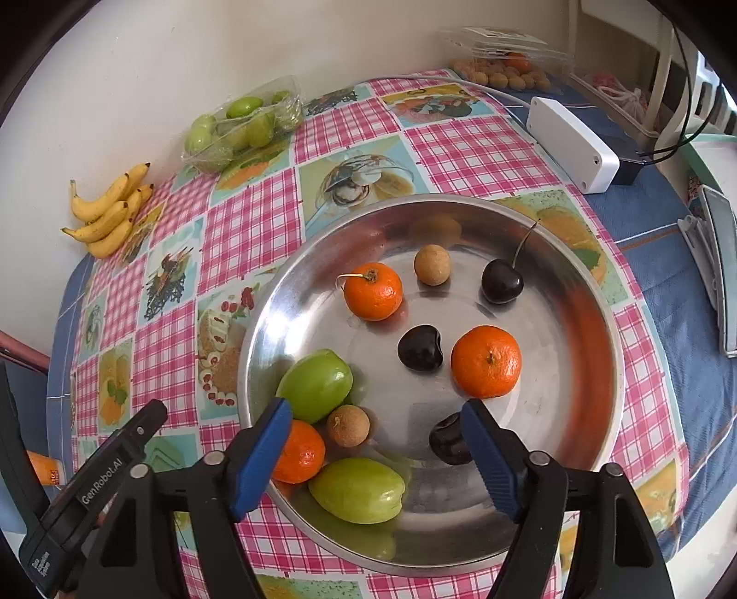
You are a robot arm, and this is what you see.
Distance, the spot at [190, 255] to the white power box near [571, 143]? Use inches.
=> 16.3in.
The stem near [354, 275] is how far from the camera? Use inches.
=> 6.5in.
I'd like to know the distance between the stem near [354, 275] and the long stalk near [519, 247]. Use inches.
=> 4.2in.
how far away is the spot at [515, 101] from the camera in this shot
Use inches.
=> 8.8in.
